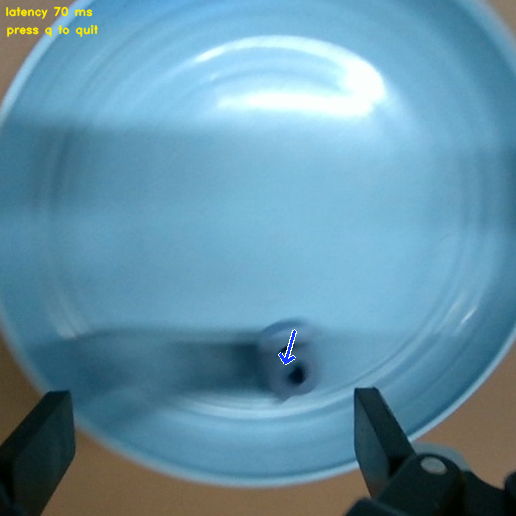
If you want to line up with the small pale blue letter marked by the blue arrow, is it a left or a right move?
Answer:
right
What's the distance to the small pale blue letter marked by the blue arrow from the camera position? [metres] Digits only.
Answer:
0.189
